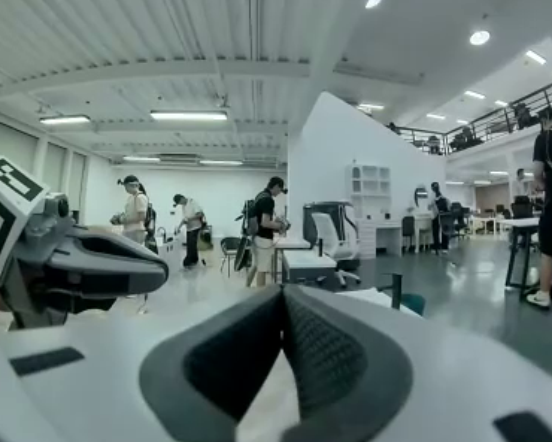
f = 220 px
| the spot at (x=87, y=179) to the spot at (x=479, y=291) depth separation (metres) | 2.8 |
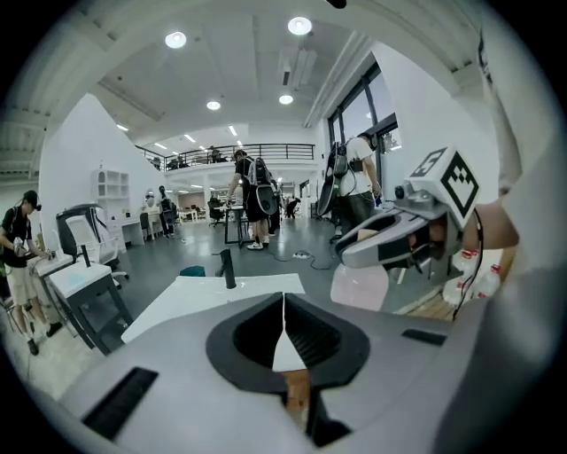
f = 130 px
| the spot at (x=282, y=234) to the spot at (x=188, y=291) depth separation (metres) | 3.0 |
